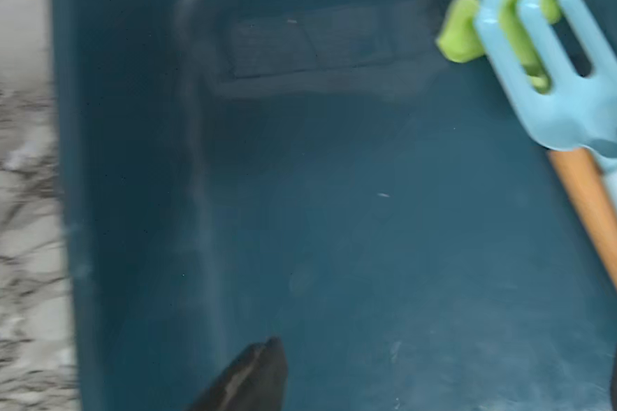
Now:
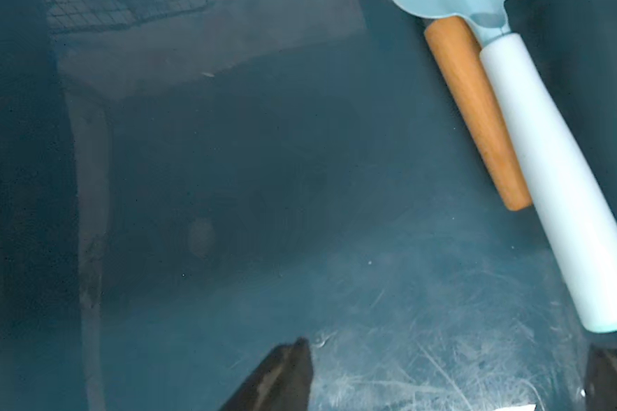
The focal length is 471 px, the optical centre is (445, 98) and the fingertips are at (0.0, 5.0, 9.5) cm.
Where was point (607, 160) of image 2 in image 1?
out of view
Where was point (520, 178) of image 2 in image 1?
out of view
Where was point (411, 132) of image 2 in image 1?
[541, 237]
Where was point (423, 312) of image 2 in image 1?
[556, 388]
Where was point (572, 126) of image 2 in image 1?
out of view
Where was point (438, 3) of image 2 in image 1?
[564, 134]
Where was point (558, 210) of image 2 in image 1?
out of view
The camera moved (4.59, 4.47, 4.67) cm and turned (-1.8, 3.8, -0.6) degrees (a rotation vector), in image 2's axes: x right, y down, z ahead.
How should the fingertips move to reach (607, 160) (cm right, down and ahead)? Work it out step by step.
In image 1: out of view, so can't triangulate
Depth ≈ 17.3 cm
Right of the camera ≈ 6.0 cm
Down from the camera ≈ 2.1 cm
Offset = (right, down, depth) - fingertips = (6.0, 2.1, 17.3) - (0.0, 5.0, 9.5) = (6.0, -2.9, 7.8) cm
Is that point where the fingertips would close? no
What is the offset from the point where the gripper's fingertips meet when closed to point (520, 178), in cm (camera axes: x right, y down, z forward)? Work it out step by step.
In image 1: out of view, so can't triangulate
Depth ≈ 18.2 cm
Right of the camera ≈ 2.9 cm
Down from the camera ≈ 2.9 cm
Offset = (right, down, depth) - fingertips = (2.9, 2.9, 18.2) - (0.0, 5.0, 9.5) = (2.9, -2.1, 8.7) cm
Is that point where the fingertips would close? no
